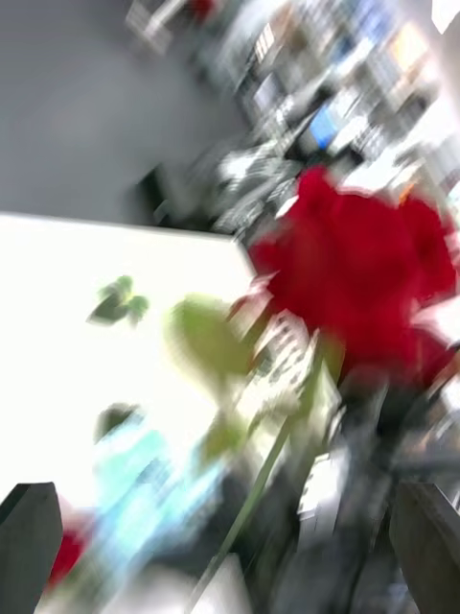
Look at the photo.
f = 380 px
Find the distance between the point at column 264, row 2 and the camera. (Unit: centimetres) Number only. 446.6
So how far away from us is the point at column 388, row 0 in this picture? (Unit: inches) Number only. 186.9
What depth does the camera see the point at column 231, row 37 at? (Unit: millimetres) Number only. 4607
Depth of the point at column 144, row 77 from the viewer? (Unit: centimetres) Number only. 308.1
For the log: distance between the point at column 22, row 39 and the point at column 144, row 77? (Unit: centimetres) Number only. 124.2
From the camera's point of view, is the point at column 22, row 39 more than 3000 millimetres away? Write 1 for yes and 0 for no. 0
